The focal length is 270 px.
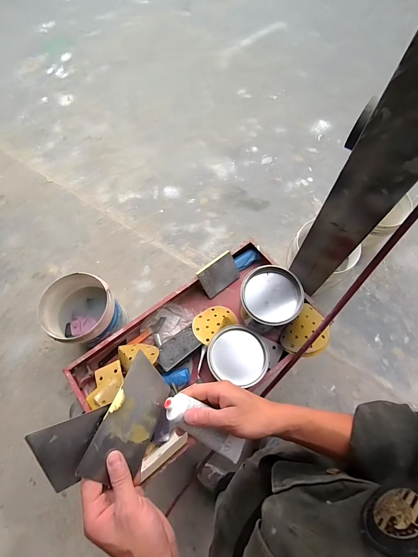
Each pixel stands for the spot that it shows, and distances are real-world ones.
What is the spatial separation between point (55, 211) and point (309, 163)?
1.708 m

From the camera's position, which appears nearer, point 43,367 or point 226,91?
point 43,367

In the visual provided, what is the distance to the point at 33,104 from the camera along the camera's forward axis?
207.6 centimetres

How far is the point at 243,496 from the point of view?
42.2cm

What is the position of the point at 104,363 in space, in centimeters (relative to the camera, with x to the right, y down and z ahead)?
(-29.3, 23.9, 76.4)

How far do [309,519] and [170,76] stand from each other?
8.446 feet

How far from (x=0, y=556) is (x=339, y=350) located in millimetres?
1714

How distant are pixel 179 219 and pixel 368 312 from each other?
47.85 inches

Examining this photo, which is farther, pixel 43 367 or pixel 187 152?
pixel 187 152

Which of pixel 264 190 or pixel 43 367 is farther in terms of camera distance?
pixel 264 190

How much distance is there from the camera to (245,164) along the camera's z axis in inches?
69.90

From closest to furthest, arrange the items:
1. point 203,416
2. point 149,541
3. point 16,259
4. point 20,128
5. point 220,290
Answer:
1. point 149,541
2. point 203,416
3. point 220,290
4. point 16,259
5. point 20,128

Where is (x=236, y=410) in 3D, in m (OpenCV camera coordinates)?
(0.034, 0.161, 0.328)

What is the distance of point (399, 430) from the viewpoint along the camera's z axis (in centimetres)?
32.4

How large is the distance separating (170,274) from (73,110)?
1.517m

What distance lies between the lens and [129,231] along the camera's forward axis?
1.713m

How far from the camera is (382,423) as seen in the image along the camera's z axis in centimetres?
33.3

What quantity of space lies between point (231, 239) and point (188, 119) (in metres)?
1.054

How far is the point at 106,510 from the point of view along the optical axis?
0.276m

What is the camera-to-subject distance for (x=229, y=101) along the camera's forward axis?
2.046m

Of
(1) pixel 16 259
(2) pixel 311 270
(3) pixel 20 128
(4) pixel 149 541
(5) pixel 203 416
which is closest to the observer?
(4) pixel 149 541

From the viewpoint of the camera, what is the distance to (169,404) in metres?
0.337

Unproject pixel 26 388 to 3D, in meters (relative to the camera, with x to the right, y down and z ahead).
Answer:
(-0.918, 0.557, 1.364)
